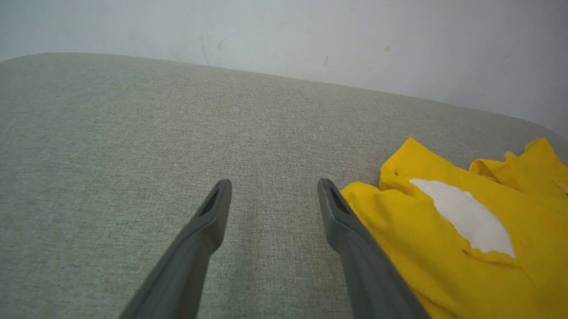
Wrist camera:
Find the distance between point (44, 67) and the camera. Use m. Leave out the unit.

0.270

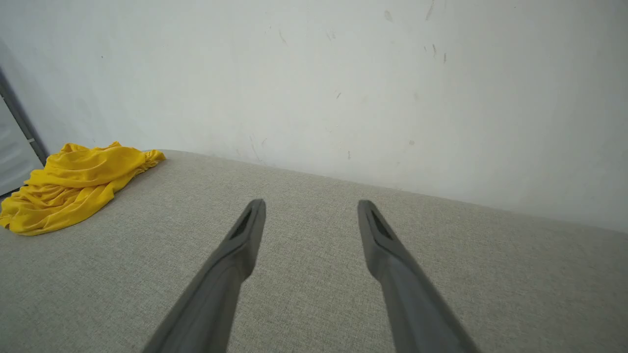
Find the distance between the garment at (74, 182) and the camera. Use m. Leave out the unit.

0.354

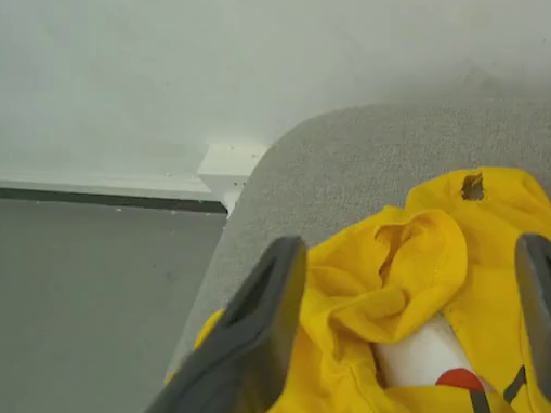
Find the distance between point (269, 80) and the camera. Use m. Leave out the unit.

0.603

